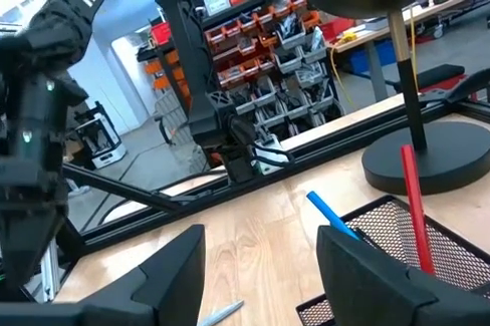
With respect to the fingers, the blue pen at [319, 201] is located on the right.
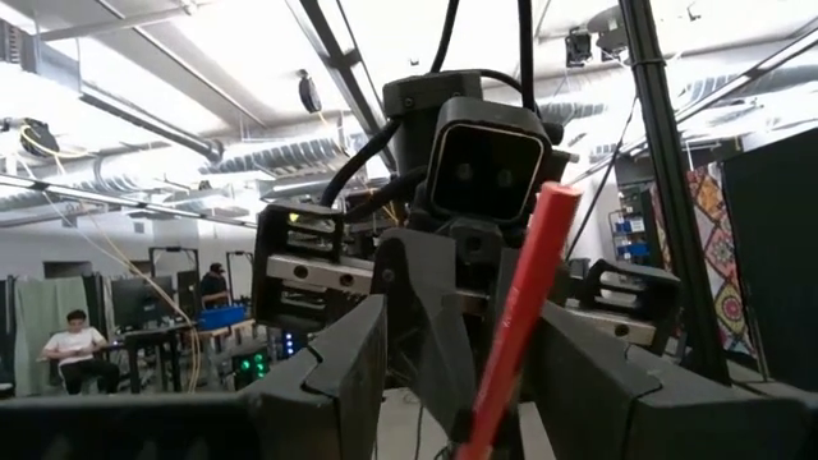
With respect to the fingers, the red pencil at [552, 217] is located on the right.
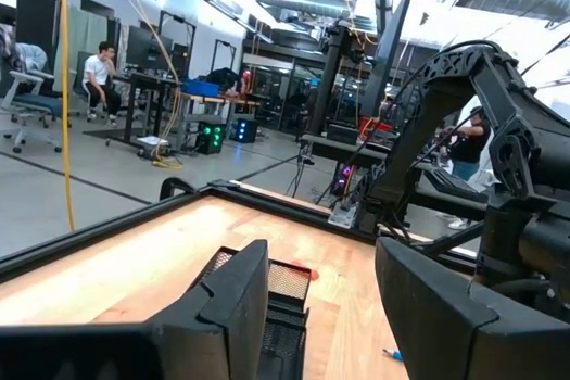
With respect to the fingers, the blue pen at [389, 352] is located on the right.
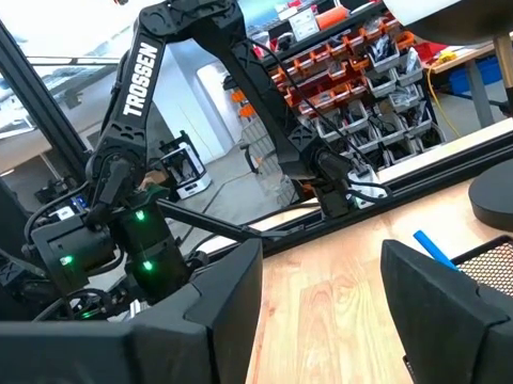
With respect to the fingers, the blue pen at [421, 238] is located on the right.
